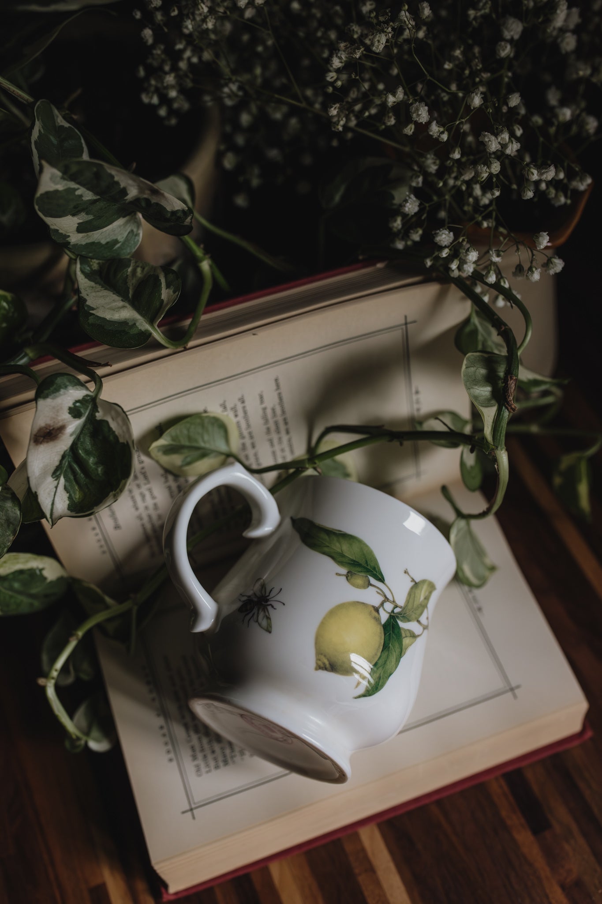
How far should the jaws open to grab the mug handle? Answer in cm.
=> Looks like 3.1 centimetres.
is the white ceramic mug over 10 centimetres wide
True or false?
=> False.
Depth to the white ceramic mug, please. Answer in cm.
=> The depth is 28.7 centimetres.
